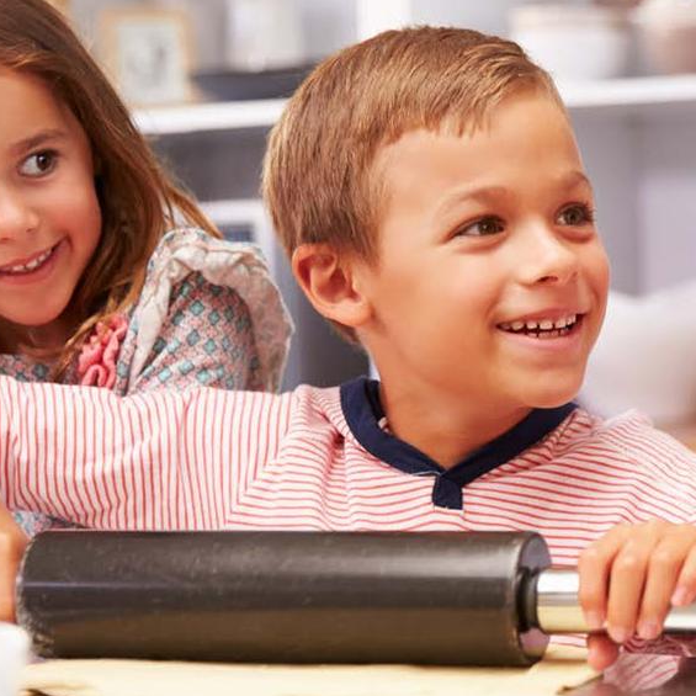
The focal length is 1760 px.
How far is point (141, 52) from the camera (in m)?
3.154
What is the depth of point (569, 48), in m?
2.684
